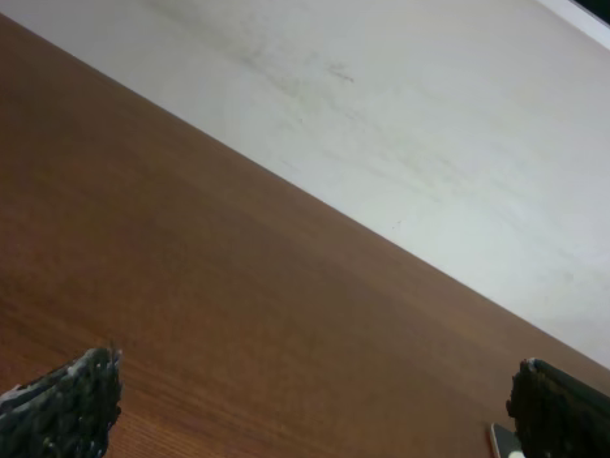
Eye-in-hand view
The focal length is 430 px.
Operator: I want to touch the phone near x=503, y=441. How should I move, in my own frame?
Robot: 17 cm right / 29 cm down / 20 cm forward.
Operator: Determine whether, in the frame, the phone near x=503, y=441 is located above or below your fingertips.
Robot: Below.
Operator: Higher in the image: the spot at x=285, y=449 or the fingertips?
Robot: The fingertips.
